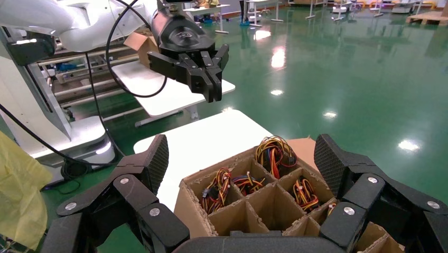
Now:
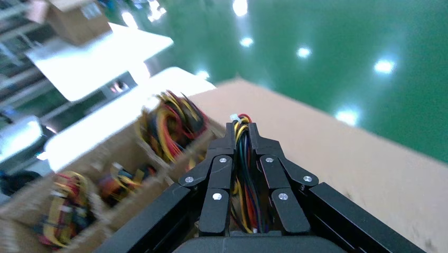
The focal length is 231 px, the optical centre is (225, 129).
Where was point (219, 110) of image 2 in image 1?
[302, 155]
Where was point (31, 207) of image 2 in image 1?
[197, 182]
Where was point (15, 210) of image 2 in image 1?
[191, 180]
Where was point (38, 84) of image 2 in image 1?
[110, 92]
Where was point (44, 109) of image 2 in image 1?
[101, 112]
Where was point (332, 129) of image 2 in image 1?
hidden
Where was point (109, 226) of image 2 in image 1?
[248, 201]
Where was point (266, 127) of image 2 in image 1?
hidden
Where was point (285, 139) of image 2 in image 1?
hidden
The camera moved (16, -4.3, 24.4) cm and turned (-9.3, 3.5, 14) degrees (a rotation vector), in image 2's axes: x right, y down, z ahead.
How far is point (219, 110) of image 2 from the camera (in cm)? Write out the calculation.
Match in image 1: (302, 155)
Lens distortion: small
Corrected for the turn = (302, 155) rotated by (9.3, -3.5, -14) degrees = (286, 100)
Parallax in x = 286 - 219 = 67 px
Pixels from centre = 286 - 225 = 61 px
Depth = (focal length * move right - pixels from centre * move ahead) / parallax = (231 * 16 - 61 * 24.4) / 67 = (3696 - 1488.4) / 67 = 2207.6 / 67 = 32.9 cm
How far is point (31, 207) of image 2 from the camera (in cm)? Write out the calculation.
Match in image 1: (197, 182)
Lens distortion: small
Corrected for the turn = (197, 182) rotated by (9.3, -3.5, -14) degrees = (193, 151)
Parallax in x = 193 - 31 = 162 px
Pixels from centre = 193 - 225 = -32 px
Depth = (focal length * move right - pixels from centre * move ahead) / parallax = (231 * 16 - (-32) * 24.4) / 162 = (3696 - (-780.8)) / 162 = 4476.8 / 162 = 27.6 cm
